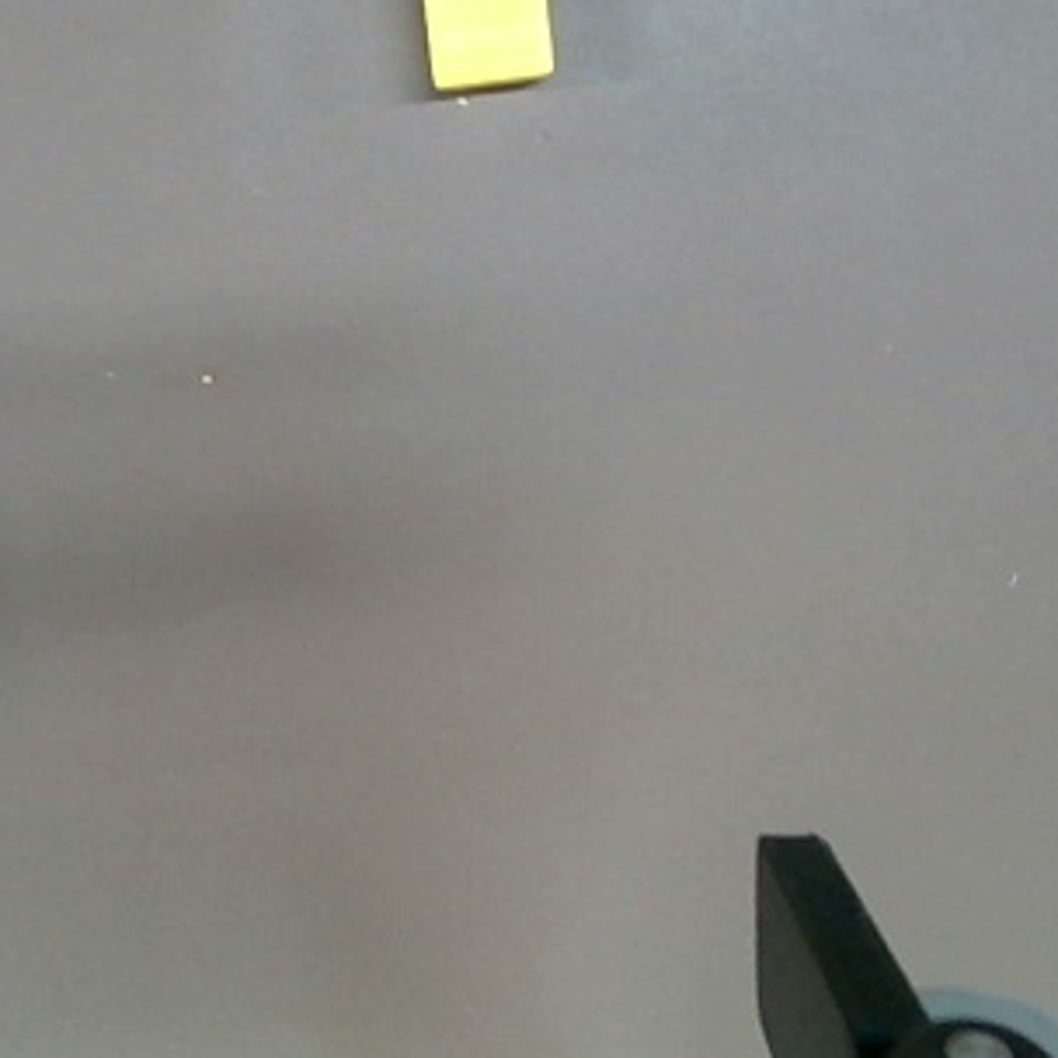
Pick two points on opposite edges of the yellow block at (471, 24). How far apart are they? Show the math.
True size ≈ 4.8 cm
Opposite edges: (430, 29), (547, 16)
Size in pixels = √((547 − 430)² + (29 − 16)²) = 118 px
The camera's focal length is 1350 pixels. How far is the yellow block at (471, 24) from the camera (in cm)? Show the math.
Depth = focal length × true size ÷ size in pixels = 1350 × 4.8 ÷ 118 = 54.9 cm
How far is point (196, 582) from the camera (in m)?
0.642
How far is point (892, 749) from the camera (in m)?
0.651
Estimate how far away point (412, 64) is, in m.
0.597
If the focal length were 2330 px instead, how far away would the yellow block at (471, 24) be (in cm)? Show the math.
Depth = focal length × true size ÷ size in pixels = 2330 × 4.8 ÷ 118 = 94.8 cm
